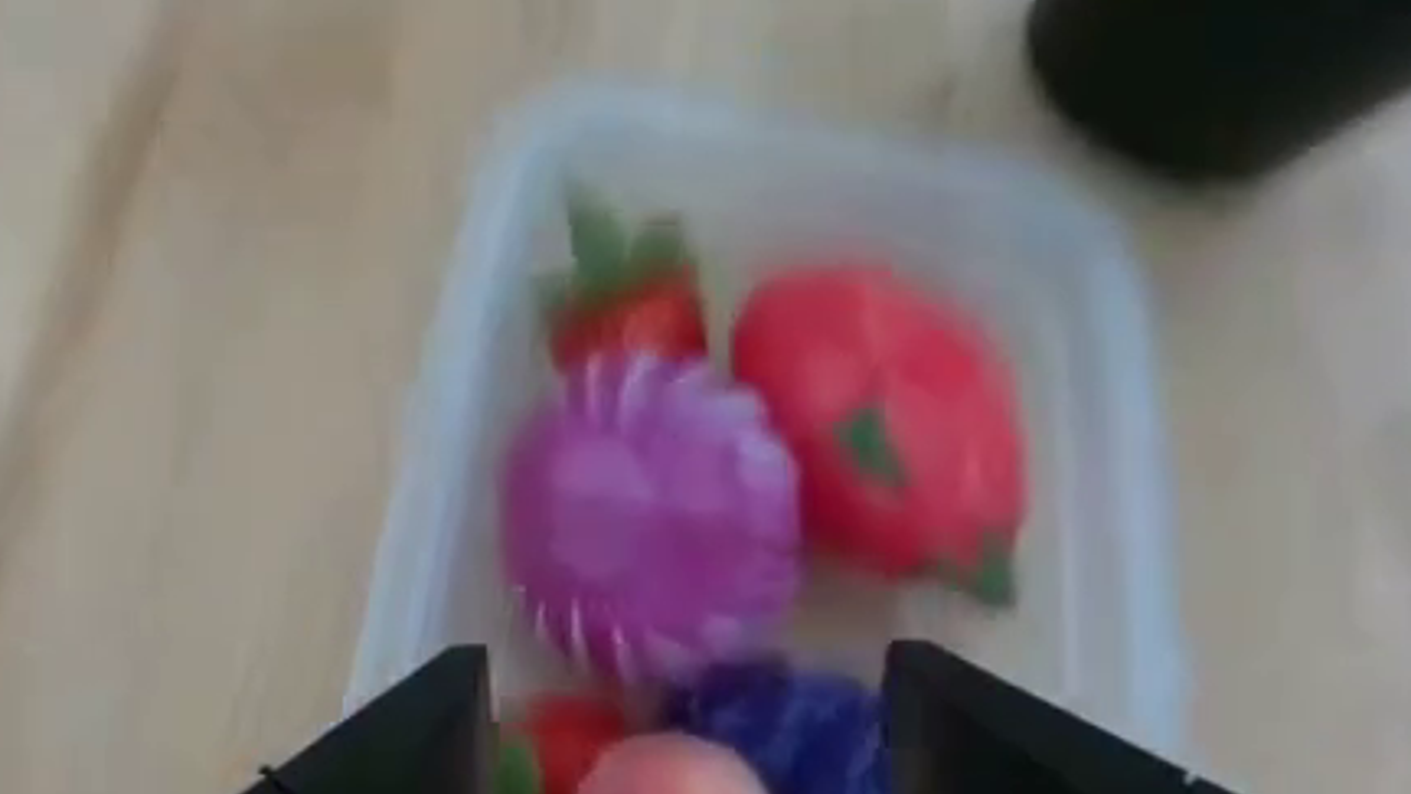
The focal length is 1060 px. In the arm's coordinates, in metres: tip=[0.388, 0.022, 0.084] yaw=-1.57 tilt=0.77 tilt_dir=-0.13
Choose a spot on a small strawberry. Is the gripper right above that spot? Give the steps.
Small strawberry: pixel (632, 298)
Where the gripper would land: (612, 760)
Gap right in the picture ≈ 0.006 m
Gap up in the picture ≈ 0.085 m
Picture right, in the arm's axes = (cos(yaw), sin(yaw)) = (cos(-1.57), sin(-1.57)) = (0.001, -1.000)
Picture up, in the arm's axes = (-sin(yaw), cos(yaw)) = (1.000, 0.001)
Move = gap right * picture right + gap up * picture up = 0.006 * (0.001, -1.000) + 0.085 * (1.000, 0.001) = (0.085, -0.006) m
Goal = tip + move = (0.388, 0.022) + (0.085, -0.006) = (0.473, 0.016) m
Length of the move = sqrt(0.085^2 + (-0.006)^2) = 0.085 m
Lined up (within 0.02 m)? 0.085 >= 0.02, so no
